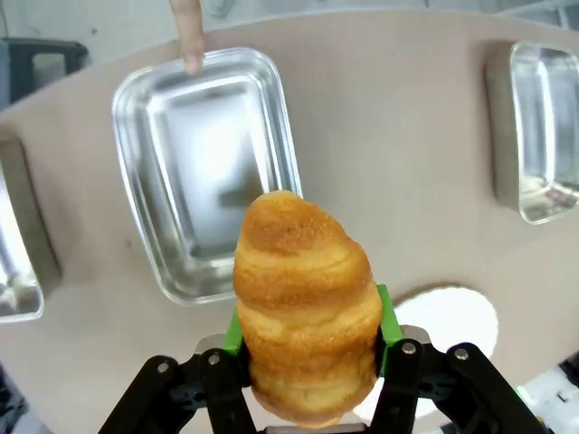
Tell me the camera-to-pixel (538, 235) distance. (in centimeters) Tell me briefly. Close to 35 cm.
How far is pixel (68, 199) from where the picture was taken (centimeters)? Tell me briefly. Around 27 cm.
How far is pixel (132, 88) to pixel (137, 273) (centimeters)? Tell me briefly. The distance is about 18 cm.
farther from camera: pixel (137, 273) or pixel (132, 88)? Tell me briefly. Pixel (137, 273) is further away.
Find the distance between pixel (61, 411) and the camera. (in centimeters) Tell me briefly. Estimated at 36 cm.
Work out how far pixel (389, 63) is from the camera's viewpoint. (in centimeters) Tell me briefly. 27 cm, roughly.
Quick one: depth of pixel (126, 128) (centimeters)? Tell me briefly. About 22 cm.
